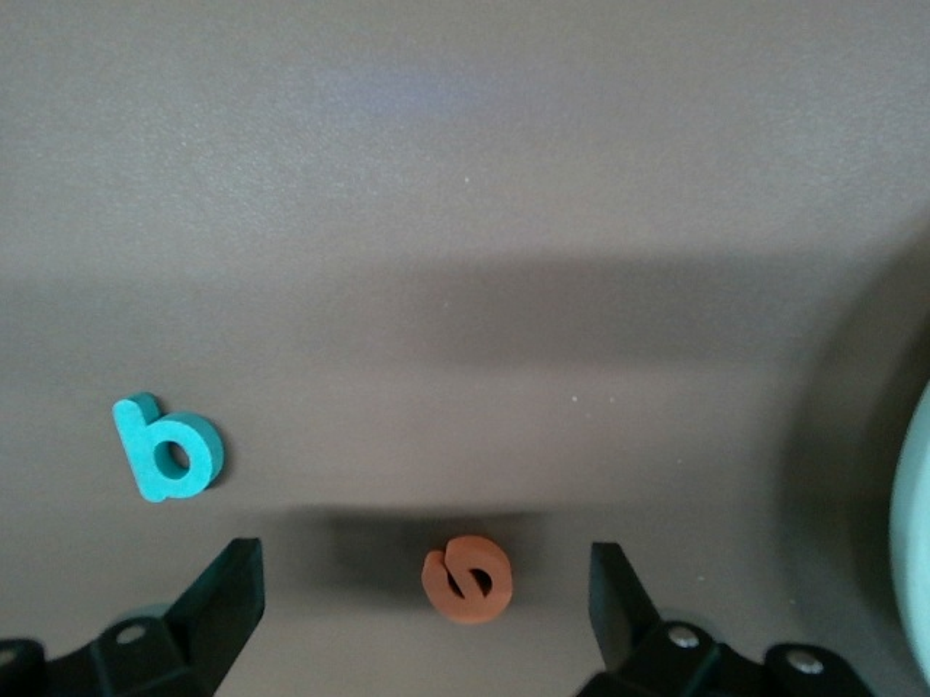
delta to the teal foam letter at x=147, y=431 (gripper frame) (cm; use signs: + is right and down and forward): (-8.0, -3.7, -0.1)
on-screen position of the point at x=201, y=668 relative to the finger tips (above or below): below
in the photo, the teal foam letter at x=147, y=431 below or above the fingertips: above
